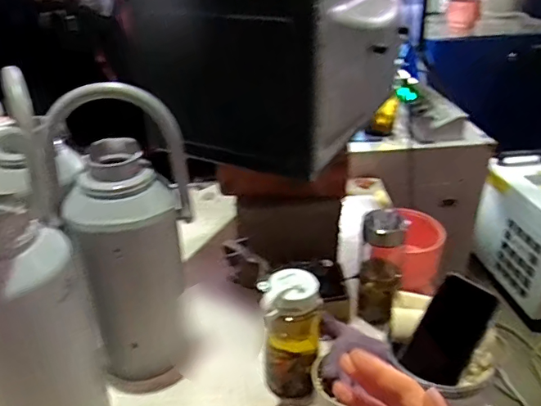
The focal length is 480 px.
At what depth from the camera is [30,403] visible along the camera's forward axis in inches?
23.75

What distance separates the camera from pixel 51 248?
0.58m

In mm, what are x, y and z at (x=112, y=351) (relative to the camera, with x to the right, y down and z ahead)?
(-246, 231, 747)

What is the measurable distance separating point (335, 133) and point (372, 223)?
0.535ft

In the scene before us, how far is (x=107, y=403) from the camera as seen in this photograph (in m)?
0.71

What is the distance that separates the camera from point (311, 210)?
0.85 m

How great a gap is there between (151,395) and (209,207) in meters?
0.52

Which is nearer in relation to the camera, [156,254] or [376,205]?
[156,254]

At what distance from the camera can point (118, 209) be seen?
664mm

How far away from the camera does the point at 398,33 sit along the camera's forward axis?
781 millimetres

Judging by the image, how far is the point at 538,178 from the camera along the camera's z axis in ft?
5.84

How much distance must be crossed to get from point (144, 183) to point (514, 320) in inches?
61.73

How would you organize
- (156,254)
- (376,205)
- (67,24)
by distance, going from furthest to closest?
(67,24), (376,205), (156,254)

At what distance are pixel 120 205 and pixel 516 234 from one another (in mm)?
1606

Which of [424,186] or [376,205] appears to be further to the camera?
[424,186]

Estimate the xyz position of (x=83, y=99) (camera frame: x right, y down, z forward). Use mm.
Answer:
(-254, -141, 654)

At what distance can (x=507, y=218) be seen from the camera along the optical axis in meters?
1.84

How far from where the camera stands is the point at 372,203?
1322 mm

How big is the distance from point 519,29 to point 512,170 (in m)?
0.97

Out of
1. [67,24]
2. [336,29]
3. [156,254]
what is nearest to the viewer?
[336,29]

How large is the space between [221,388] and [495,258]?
1.51 metres

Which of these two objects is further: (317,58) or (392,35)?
(392,35)

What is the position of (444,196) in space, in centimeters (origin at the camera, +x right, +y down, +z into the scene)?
(54.2, -2.2, 152.7)
